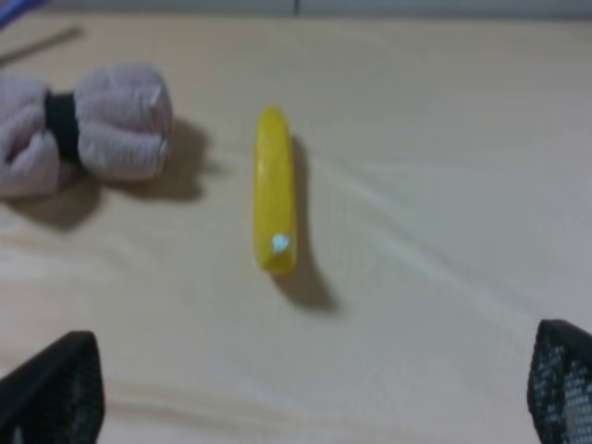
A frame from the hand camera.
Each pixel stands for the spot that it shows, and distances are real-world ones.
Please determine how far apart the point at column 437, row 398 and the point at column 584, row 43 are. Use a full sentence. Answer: The point at column 437, row 398 and the point at column 584, row 43 sit about 47.4 centimeters from each other.
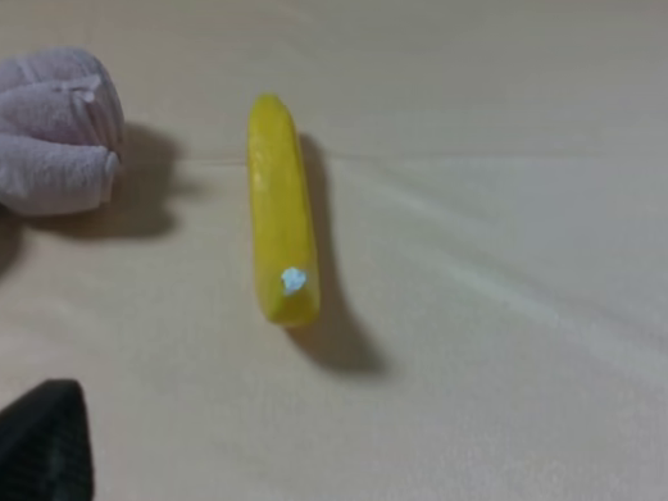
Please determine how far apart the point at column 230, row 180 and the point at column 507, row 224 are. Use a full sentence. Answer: The point at column 230, row 180 and the point at column 507, row 224 sit about 18.3 centimeters from each other.
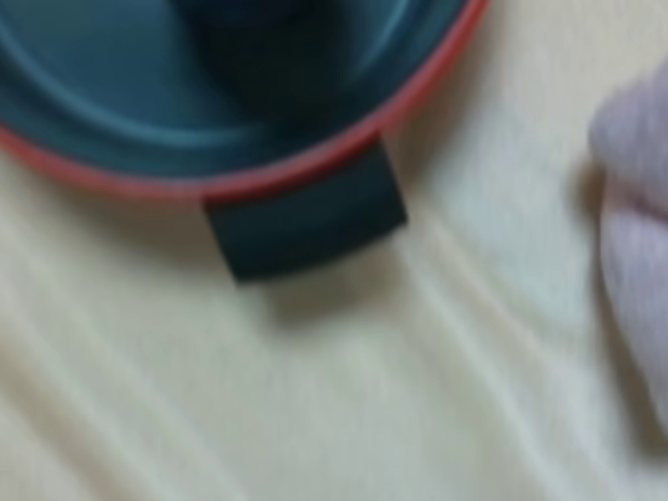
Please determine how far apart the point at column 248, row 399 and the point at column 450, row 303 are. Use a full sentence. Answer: The point at column 248, row 399 and the point at column 450, row 303 sit about 6.4 centimeters from each other.
